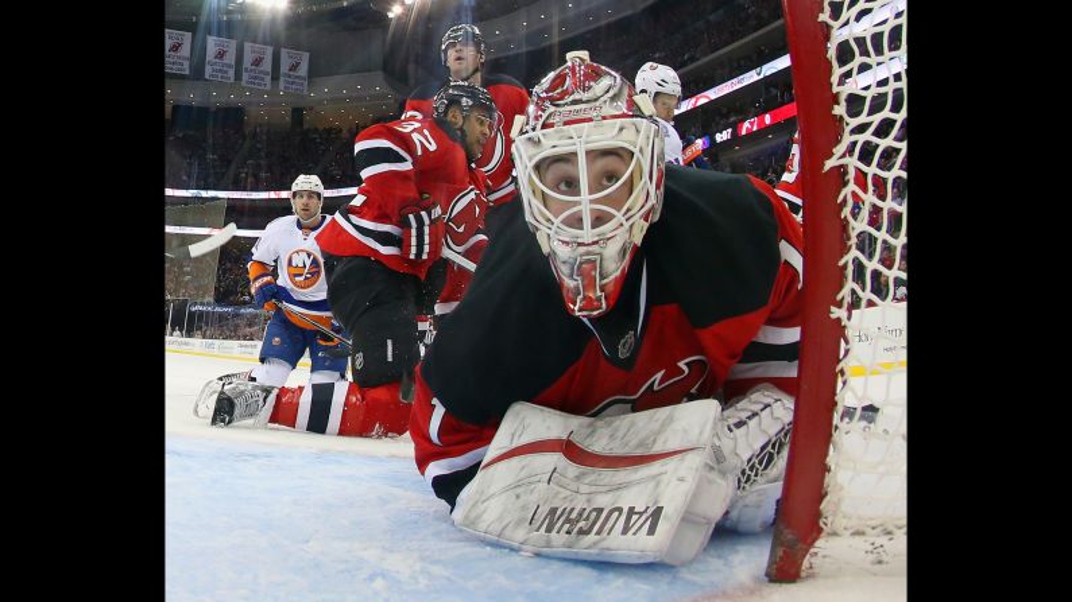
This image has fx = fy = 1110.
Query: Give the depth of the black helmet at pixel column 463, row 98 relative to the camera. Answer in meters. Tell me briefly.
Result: The black helmet at pixel column 463, row 98 sits about 4.48 meters away.
